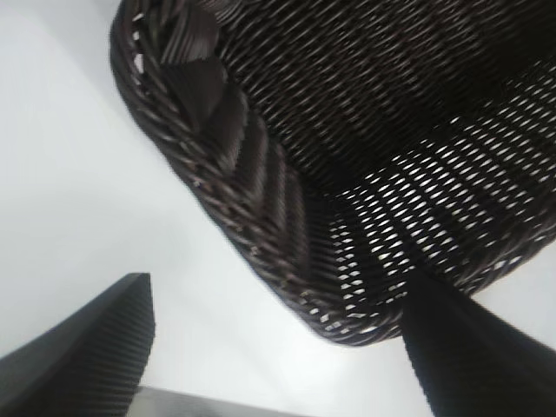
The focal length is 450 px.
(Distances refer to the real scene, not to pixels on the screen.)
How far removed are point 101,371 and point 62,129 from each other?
0.20 m

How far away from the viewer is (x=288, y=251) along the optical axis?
0.20m

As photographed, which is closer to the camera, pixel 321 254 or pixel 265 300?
pixel 321 254

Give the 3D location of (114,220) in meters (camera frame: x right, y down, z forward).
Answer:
(-0.102, 0.014, 0.272)

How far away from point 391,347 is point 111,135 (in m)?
0.27

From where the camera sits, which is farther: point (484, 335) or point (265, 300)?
point (265, 300)

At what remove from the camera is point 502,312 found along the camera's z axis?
1.265 feet

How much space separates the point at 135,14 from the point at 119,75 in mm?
20

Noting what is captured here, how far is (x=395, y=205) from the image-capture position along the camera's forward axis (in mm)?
264

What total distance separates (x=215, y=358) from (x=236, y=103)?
19.5cm

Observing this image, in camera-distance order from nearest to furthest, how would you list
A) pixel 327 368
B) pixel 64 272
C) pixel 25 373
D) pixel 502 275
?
pixel 25 373, pixel 502 275, pixel 64 272, pixel 327 368

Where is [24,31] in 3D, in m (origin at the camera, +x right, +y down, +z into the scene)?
(-0.128, -0.082, 0.224)

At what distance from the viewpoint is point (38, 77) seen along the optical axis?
0.764 ft

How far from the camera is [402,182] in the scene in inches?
10.69

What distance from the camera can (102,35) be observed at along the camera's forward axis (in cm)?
23.3

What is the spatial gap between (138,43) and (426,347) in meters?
0.12

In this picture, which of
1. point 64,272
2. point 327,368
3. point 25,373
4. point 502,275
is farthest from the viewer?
point 327,368

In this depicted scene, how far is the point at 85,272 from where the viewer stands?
0.28 metres

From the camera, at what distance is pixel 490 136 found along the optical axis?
268mm

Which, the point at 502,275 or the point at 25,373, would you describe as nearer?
the point at 25,373

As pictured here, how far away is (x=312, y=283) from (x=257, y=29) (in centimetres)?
13.8

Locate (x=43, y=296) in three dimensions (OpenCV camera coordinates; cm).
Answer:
(-15.1, 6.3, 28.4)

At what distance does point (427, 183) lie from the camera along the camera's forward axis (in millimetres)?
263
